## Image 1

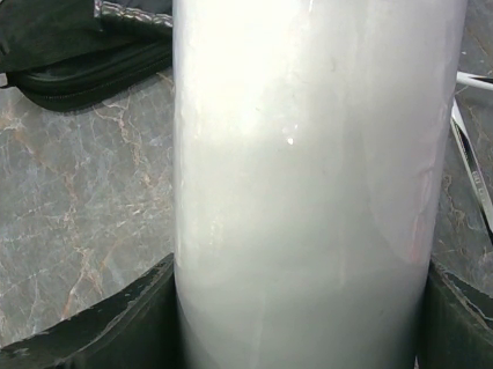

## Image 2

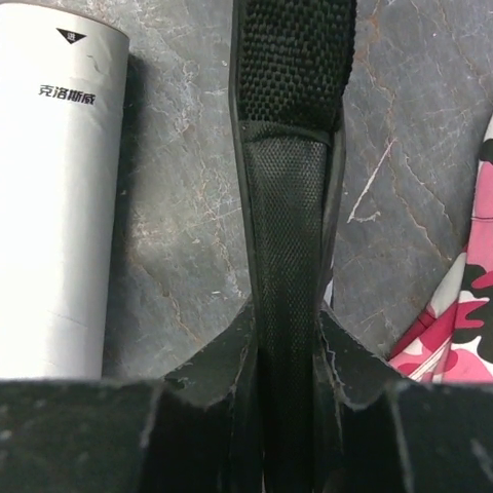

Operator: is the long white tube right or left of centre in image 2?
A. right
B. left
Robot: B. left
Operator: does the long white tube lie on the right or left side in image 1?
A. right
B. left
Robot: A. right
